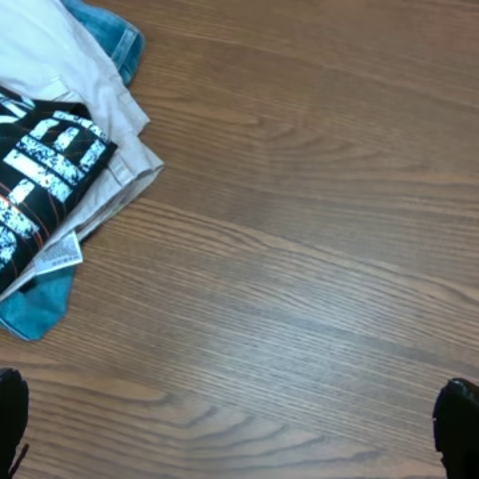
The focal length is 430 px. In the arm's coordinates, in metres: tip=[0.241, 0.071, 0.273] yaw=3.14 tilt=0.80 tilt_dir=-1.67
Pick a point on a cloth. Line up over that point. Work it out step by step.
Cloth: pixel (21, 44)
Going straight down, the gripper lands at: (199, 393)
Offset right in the picture: about -0.154 m
Offset up in the picture: about 0.264 m
Picture right, in the arm's axes = (cos(yaw), sin(yaw)) = (cos(3.14), sin(3.14)) = (-1.000, 0.002)
Picture up, in the arm's axes = (-sin(yaw), cos(yaw)) = (-0.002, -1.000)
Move = offset right * picture right + offset up * picture up = -0.154 * (-1.000, 0.002) + 0.264 * (-0.002, -1.000) = (0.153, -0.264) m
Goal = tip + move = (0.241, 0.071) + (0.153, -0.264) = (0.394, -0.193) m
Length of the move = sqrt(0.153^2 + (-0.264)^2) = 0.305 m
Already lined up (within 0.02 m)? 0.305 >= 0.02, so no
